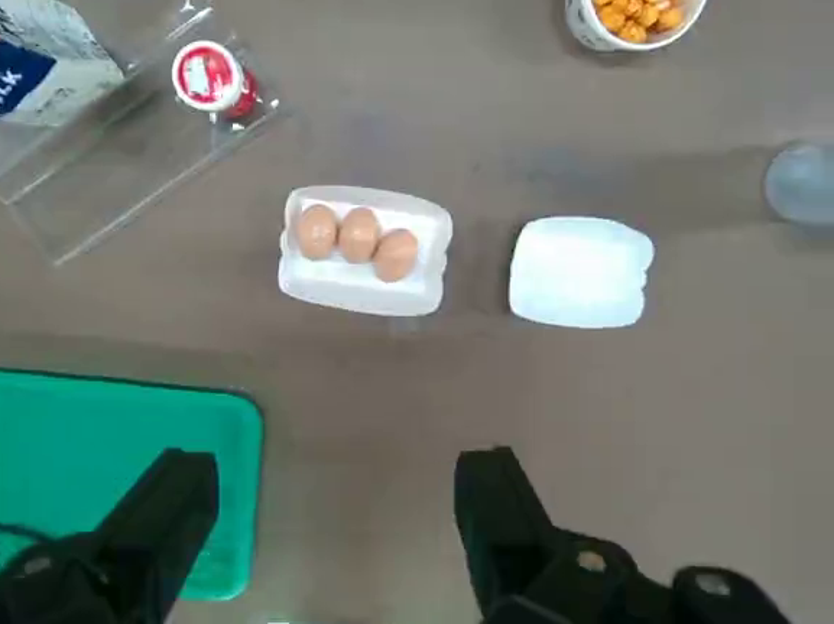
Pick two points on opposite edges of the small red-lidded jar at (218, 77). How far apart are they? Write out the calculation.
Real size ≈ 5.4 cm
Edges: (182, 100), (238, 65)
Size in the image = √((238 − 182)² + (100 − 65)²) = 66 px
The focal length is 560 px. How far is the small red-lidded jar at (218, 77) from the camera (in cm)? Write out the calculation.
Distance from the camera = focal length × real size / size in the image = 560 × 5.4 / 66 = 45.8 cm
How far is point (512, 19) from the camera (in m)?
0.56
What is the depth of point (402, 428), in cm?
65.0
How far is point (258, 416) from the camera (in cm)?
62.0
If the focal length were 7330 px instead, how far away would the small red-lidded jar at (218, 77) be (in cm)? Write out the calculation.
Distance from the camera = focal length × real size / size in the image = 7330 × 5.4 / 66 = 599.7 cm
